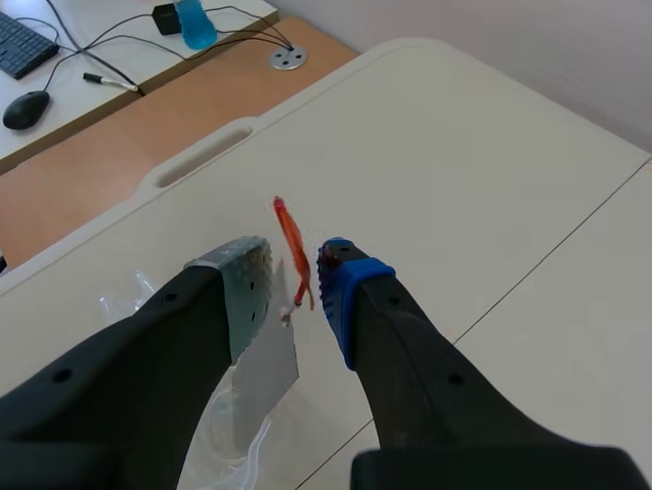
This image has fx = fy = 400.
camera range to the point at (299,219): 0.333 metres.
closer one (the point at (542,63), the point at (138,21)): The point at (542,63).
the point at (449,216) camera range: 0.320 metres.
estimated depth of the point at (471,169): 0.340 metres.
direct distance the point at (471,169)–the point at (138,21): 0.899 metres.
